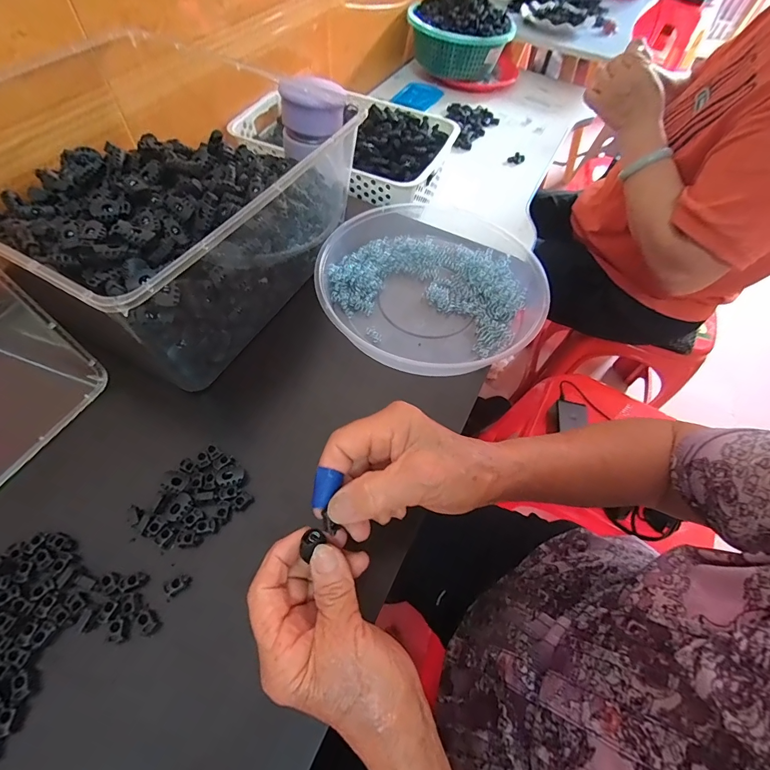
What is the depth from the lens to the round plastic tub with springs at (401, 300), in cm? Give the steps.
Edge pixels: (315, 289), (549, 289)
True span parallel to the image plane ≈ 25.8 cm
Span in the image = 549 − 315 = 234 px
Focal length ≈ 390 px
Distance = focal length × true span / span in the image = 390 × 25.8 / 234 = 43.0 cm
